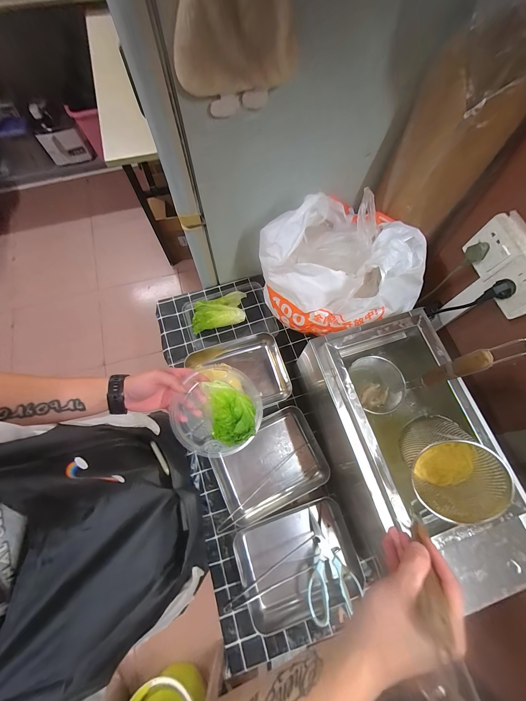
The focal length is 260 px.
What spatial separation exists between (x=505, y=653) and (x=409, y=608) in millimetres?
1233

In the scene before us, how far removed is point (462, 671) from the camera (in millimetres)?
941

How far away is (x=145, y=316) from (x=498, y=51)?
177.9 centimetres

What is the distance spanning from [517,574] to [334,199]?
2.494 feet

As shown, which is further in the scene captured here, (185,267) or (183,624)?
(185,267)

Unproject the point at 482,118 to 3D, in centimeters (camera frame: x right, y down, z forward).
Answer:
(33.4, -35.3, 40.0)

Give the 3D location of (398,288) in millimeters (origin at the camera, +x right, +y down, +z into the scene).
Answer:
(277, -126, 535)

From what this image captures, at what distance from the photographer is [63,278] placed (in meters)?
1.673

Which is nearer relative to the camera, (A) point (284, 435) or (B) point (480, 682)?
(A) point (284, 435)

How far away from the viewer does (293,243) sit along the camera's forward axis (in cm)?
51.4

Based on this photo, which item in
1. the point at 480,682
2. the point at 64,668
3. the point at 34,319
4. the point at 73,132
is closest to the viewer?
the point at 64,668

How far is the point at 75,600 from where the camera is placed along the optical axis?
223mm

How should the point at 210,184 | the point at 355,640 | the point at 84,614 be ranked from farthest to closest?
the point at 210,184 → the point at 355,640 → the point at 84,614

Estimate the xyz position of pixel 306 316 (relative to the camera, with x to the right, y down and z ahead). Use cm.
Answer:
(10.2, -7.9, 60.7)

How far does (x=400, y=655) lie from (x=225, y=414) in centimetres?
34.9

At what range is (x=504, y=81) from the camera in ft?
1.176

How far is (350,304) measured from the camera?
19.47 inches

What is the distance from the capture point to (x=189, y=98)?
37.7 cm

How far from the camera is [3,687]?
6.44 inches

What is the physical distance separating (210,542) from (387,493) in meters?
0.434

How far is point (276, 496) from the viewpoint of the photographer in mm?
630

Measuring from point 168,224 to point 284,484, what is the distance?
4.444 feet

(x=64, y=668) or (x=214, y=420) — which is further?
(x=214, y=420)
